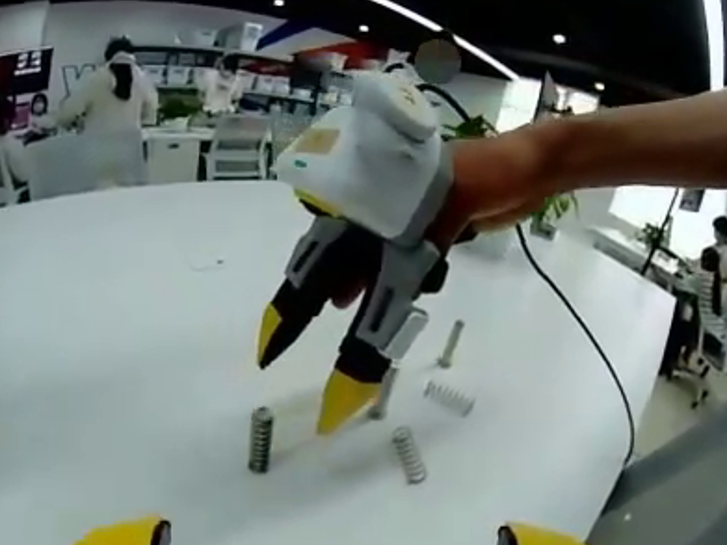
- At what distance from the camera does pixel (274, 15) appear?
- About 16.7 feet.
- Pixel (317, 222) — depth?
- About 0.9 feet.
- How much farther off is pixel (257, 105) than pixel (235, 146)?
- About 7.7 feet.
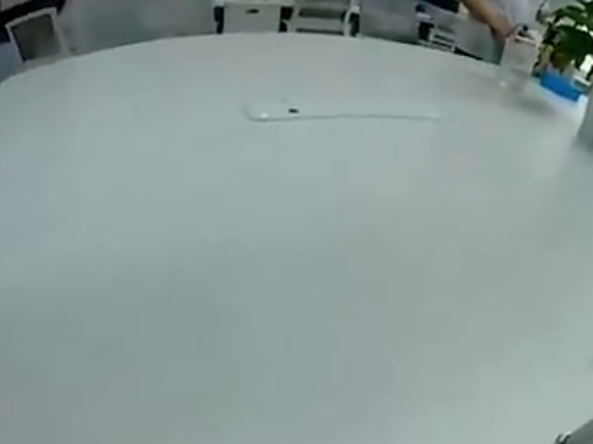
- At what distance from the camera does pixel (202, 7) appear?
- About 3.4 feet.
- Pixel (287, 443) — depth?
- About 0.4 feet.
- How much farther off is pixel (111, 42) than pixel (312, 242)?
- About 2.1 feet.
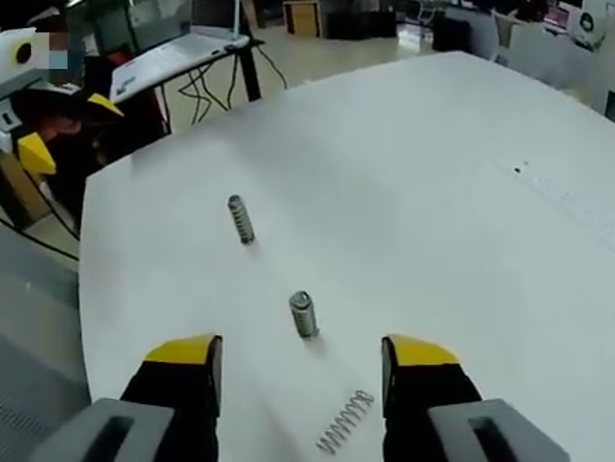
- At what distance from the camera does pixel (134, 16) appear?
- About 12.7 feet.
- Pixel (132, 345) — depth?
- About 0.8 feet.
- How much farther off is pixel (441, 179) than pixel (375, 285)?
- About 0.3 feet.
